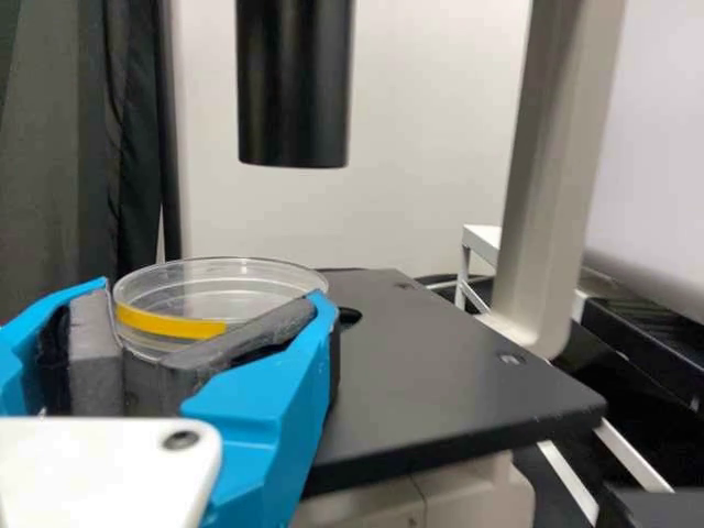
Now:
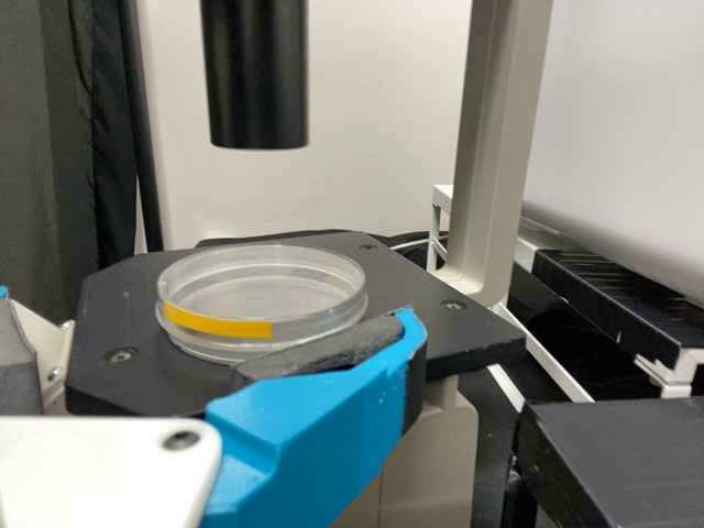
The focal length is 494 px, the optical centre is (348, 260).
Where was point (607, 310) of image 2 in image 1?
[678, 371]
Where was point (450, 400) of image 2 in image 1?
[503, 476]
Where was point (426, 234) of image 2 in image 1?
[454, 277]
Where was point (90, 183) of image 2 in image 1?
[114, 211]
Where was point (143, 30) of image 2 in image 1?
[177, 63]
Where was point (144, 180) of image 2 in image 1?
[168, 211]
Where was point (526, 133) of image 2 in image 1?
[593, 164]
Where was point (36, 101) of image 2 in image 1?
[67, 129]
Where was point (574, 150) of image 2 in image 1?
[633, 189]
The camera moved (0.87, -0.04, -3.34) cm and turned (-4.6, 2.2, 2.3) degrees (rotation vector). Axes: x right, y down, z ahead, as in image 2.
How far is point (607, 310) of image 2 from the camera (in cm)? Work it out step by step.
In image 1: (678, 371)
Lens distortion: small
With the camera's turn undone = (678, 371) rotated by (4.6, -2.2, -2.3) degrees = (650, 315)
Parallax in x = 650 - 607 = 43 px
Pixels from centre = 650 - 348 = 302 px
Depth = (focal length · move right - pixels from centre · move ahead) / parallax = (494 · 0.87 - 302 · (-3.34)) / 43 = (429.78 - (-1008.68)) / 43 = 1438.46 / 43 = 33.5 cm
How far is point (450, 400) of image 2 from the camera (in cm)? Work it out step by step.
In image 1: (503, 476)
Lens distortion: small
With the camera's turn undone = (503, 476) rotated by (4.6, -2.2, -2.3) degrees = (485, 422)
Parallax in x = 485 - 450 = 35 px
Pixels from centre = 485 - 348 = 137 px
Depth = (focal length · move right - pixels from centre · move ahead) / parallax = (494 · 0.87 - 137 · (-3.34)) / 35 = (429.78 - (-457.58)) / 35 = 887.36 / 35 = 25.4 cm
